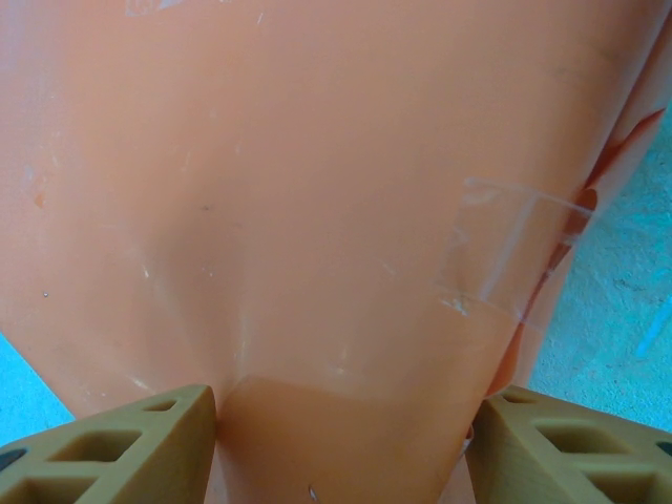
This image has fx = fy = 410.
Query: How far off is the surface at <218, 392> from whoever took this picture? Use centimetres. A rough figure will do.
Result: approximately 9 centimetres
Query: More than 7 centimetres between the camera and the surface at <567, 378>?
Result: yes
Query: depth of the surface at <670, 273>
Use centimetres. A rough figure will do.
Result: approximately 11 centimetres
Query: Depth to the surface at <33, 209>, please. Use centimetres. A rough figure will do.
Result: approximately 13 centimetres
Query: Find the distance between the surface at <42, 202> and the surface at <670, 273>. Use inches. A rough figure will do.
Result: approximately 8 inches
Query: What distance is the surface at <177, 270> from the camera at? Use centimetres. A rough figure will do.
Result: approximately 10 centimetres
